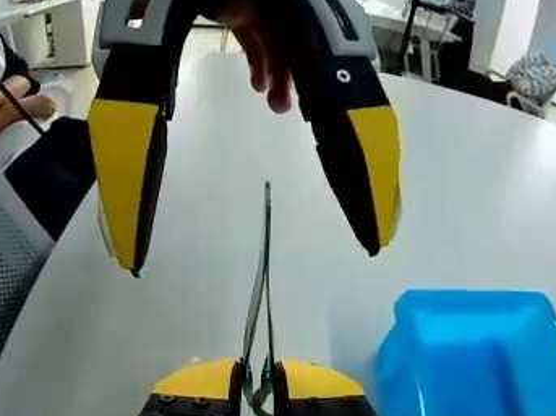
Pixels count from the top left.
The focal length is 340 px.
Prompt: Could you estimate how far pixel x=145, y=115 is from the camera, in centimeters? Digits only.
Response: 8.8

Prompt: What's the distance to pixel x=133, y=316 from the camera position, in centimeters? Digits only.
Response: 19.4

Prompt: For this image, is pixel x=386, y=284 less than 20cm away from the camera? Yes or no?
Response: no

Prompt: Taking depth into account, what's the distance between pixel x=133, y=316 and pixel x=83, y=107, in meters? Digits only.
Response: 2.341

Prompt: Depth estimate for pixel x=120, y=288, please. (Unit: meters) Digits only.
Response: 0.207

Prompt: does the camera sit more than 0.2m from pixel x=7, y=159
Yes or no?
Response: yes

